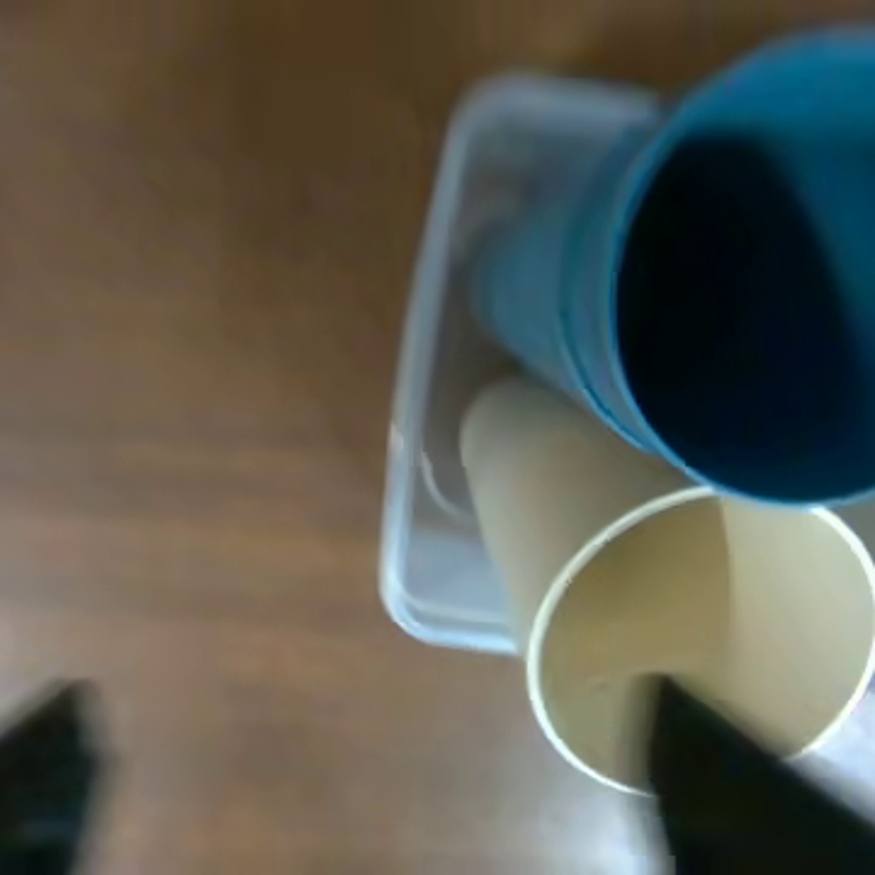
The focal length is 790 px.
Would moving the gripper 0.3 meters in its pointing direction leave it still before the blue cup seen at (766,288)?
no
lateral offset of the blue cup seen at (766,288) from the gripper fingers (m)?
0.114 meters right
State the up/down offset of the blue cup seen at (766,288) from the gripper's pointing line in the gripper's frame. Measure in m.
0.011 meters up
